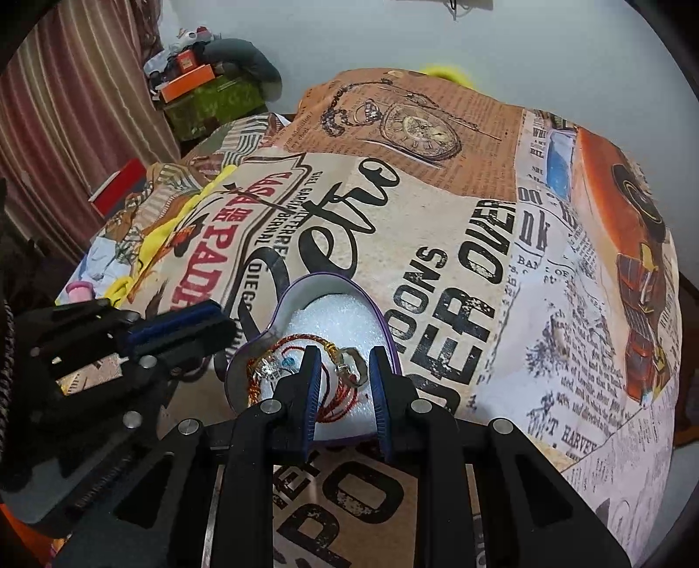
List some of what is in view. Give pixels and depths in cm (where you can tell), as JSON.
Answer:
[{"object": "bedspread", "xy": [481, 271], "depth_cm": 18.1}, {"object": "purple heart-shaped tin", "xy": [332, 280], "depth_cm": 16.2}, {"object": "silver ring", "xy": [352, 365]}]

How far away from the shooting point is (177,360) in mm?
97

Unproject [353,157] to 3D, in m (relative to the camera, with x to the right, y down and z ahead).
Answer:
(0.016, -0.164, 0.308)

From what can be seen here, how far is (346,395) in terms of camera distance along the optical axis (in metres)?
0.13

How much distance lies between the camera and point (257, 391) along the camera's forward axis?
0.474 feet

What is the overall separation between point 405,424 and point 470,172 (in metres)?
0.35

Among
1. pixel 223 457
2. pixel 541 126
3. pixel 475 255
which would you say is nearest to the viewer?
pixel 223 457

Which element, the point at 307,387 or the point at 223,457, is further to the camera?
the point at 307,387

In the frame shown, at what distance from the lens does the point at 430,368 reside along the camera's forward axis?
6.22 inches

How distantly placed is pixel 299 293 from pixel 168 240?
0.22 metres

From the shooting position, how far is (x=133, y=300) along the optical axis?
26.2 cm

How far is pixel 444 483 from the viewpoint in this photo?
48 mm

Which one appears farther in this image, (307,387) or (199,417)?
(199,417)

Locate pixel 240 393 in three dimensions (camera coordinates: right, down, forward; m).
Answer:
(-0.059, 0.061, 0.143)

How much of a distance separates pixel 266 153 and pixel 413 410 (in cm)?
39.2

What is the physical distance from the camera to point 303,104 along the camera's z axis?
42.7 cm

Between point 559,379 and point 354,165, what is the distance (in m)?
0.29

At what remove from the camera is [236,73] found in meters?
1.02
